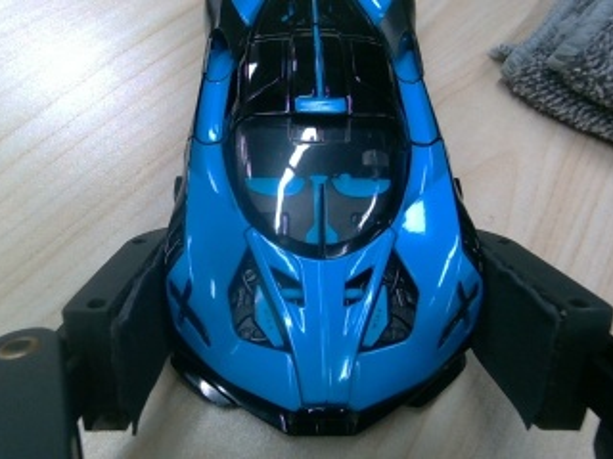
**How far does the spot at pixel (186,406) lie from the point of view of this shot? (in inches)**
3.6 inches

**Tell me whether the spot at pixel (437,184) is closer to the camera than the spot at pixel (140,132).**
yes

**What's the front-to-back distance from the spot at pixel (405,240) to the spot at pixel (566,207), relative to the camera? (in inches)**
1.9 inches

